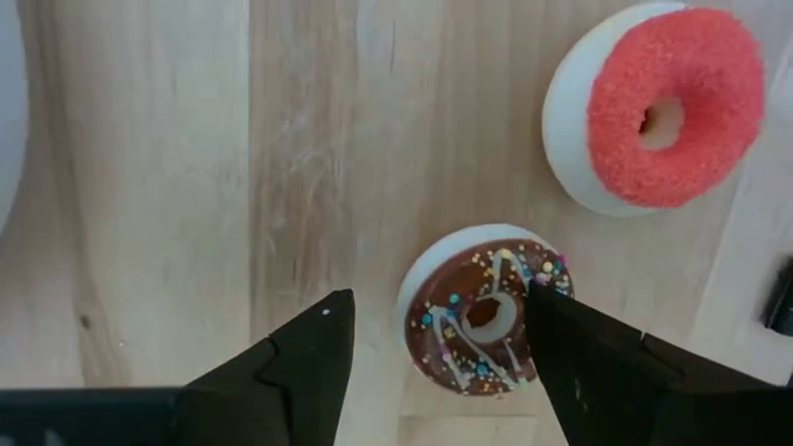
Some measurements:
How far is the small red donut seen at (656, 105) beyond where the jaws currently end, along the gripper axis, in m?

0.011 meters.

left or right of the jaws: the small brown sprinkled donut seen at (477, 325)
Options: left | right

right

To get the tool pointing straight at the small red donut seen at (656, 105), which way do I go and by how much?
Options: left by 0.056 meters / up by 0.050 meters | right by 0.056 meters / up by 0.050 meters | right by 0.056 meters / down by 0.050 meters | left by 0.056 meters / down by 0.050 meters

right by 0.056 meters / up by 0.050 meters

vertical offset of the small brown sprinkled donut seen at (477, 325) from the tool axis in the tool frame, in m?

Down by 0.010 meters.

